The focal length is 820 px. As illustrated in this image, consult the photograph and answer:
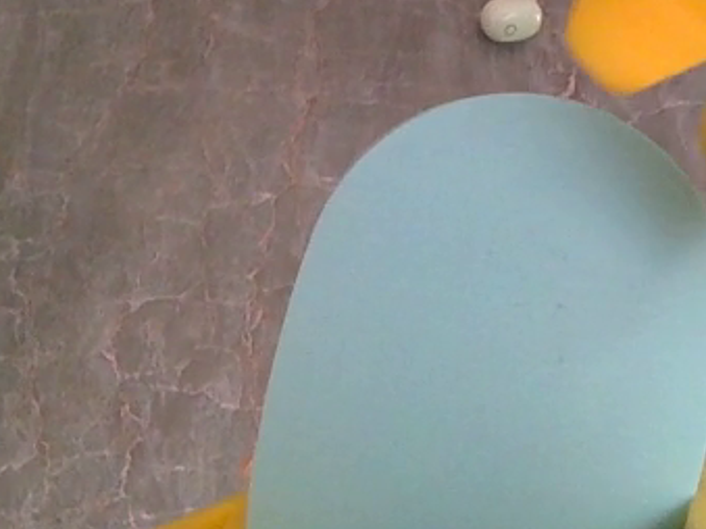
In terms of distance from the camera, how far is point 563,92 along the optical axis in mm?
278

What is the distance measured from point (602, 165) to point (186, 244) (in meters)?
0.19

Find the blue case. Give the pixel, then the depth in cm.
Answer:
[488,396], 6.9 cm

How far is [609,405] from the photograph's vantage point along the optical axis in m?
0.07

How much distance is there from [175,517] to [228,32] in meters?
0.15

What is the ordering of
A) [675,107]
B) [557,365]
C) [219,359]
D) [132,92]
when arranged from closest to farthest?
[557,365] → [219,359] → [132,92] → [675,107]

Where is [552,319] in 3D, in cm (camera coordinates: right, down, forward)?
(1.7, 0.5, 6.9)

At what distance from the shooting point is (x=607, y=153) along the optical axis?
0.07 m

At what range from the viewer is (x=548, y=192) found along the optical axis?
70 millimetres

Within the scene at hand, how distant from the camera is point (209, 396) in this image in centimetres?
23.5

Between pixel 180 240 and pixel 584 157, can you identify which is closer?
pixel 584 157

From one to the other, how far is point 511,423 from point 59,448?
0.607 ft

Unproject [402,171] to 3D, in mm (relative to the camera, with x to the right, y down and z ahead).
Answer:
(4, -8, 70)

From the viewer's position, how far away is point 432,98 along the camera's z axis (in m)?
0.27

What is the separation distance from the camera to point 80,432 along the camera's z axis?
0.752 ft

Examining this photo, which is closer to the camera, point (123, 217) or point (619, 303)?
point (619, 303)

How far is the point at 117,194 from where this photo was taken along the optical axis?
25.0 cm
